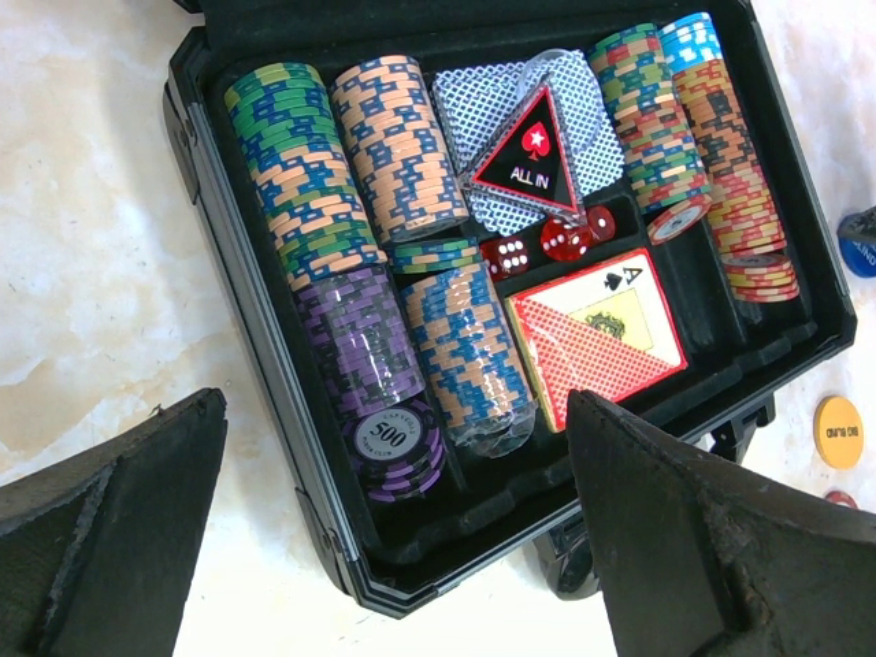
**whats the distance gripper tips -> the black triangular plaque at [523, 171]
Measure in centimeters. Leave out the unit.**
15.7

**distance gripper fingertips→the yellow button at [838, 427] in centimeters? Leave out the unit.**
38.4

